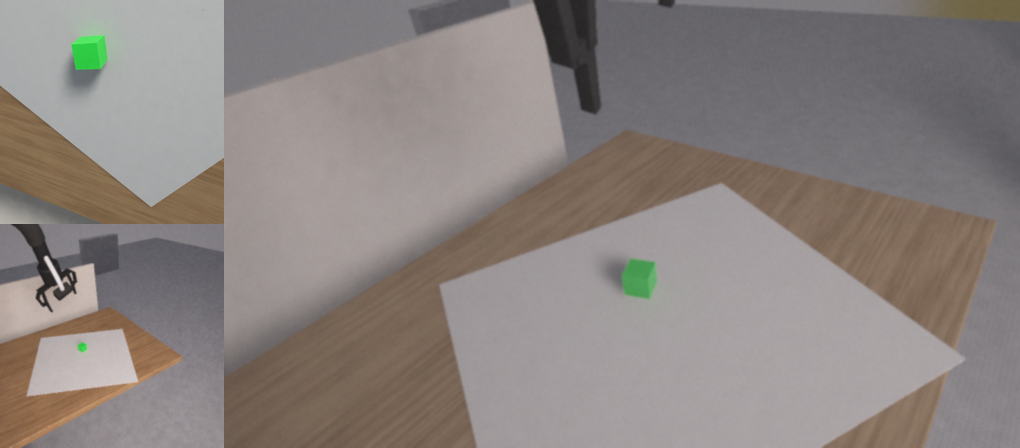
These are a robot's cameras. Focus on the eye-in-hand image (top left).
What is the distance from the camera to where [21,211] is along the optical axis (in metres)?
0.783

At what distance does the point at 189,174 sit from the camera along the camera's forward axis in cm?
45.5

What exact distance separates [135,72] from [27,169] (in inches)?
10.39

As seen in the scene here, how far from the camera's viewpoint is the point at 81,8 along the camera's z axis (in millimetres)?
381

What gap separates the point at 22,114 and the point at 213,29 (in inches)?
11.53

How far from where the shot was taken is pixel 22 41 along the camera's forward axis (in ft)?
1.384

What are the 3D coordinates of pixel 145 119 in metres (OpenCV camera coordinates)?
(0.045, 0.010, 0.431)

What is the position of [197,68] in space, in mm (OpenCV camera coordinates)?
(98, -51, 380)

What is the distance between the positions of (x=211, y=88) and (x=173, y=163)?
0.406 ft

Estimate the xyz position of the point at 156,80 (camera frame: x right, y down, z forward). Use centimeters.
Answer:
(5.5, -3.8, 40.0)

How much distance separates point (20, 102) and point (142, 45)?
8.06 inches

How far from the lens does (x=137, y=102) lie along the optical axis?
0.422 metres

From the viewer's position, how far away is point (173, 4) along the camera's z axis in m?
0.353

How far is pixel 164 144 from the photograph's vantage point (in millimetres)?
442

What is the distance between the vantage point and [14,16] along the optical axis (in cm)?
40.8

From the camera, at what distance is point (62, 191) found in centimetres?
54.3
